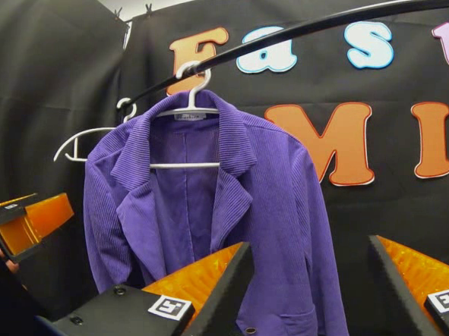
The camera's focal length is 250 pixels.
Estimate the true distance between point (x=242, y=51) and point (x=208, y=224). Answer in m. It comes to 0.339 m.
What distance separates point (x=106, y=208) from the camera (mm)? 390 mm from the camera.
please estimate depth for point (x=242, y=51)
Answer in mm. Somewhere near 330 mm.
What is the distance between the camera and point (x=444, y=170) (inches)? I'd estimate 24.3 in.
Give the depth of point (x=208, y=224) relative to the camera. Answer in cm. Looks like 44.3 cm.
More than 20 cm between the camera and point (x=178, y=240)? Yes
